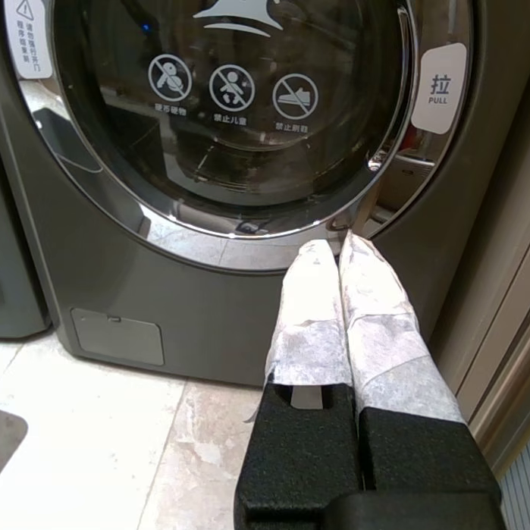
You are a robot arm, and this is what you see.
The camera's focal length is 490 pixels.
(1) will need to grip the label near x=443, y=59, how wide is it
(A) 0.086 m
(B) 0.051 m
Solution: B
